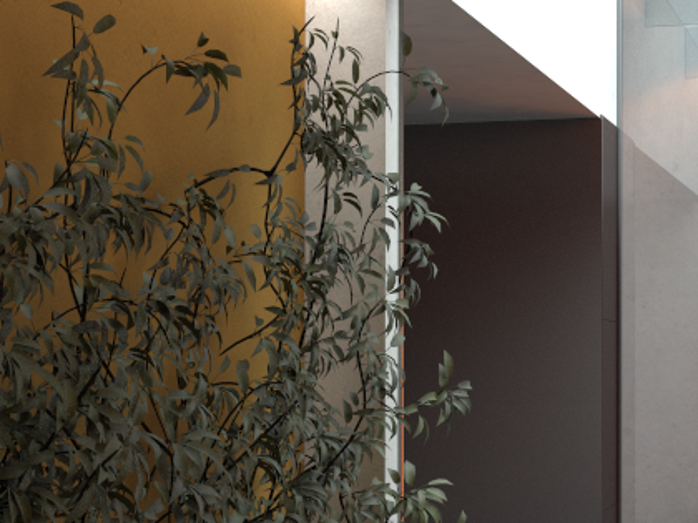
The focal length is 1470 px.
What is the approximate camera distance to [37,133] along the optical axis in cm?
309

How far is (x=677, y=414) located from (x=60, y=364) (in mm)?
5502

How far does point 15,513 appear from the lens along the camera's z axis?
7.73 ft

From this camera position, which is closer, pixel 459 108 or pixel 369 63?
pixel 369 63

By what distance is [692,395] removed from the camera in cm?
754

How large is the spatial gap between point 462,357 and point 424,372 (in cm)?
22

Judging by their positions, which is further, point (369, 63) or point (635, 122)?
point (635, 122)

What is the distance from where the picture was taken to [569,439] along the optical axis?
287 inches

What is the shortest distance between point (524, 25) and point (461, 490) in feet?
8.64

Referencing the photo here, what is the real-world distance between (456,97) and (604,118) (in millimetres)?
964

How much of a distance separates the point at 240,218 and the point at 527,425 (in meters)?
3.71

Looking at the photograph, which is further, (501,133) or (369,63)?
(501,133)

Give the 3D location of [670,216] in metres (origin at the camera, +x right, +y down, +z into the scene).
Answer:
(1.69, -0.24, 7.64)

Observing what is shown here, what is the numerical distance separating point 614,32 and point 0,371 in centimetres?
587

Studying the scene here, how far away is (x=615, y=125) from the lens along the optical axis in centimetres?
774

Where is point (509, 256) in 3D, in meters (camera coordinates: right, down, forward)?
(0.81, -0.03, 7.45)

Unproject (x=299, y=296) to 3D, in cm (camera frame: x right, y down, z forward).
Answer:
(-14, 10, 434)

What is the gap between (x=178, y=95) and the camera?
145 inches

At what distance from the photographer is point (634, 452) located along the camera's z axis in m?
7.64

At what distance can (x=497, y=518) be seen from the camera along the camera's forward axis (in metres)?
7.39

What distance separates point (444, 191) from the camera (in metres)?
7.59

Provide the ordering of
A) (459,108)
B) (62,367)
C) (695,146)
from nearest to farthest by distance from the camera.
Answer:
(62,367) < (459,108) < (695,146)

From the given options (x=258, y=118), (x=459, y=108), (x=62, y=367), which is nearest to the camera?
(x=62, y=367)
